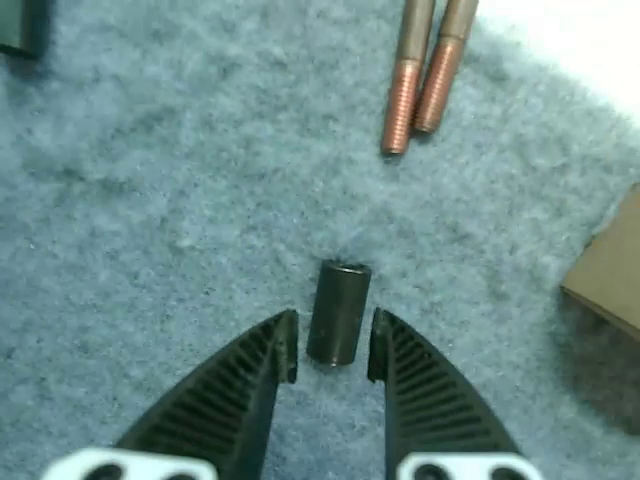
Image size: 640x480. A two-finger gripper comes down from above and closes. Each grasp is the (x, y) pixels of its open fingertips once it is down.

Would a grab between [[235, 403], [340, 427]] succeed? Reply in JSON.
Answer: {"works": false, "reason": "misses"}

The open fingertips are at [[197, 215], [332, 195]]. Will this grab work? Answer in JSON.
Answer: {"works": false, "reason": "misses"}

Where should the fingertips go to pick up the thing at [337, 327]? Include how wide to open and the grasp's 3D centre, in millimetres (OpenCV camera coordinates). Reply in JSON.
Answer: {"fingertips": [[283, 296], [392, 317]], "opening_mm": 40, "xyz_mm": [3, 24, 161]}

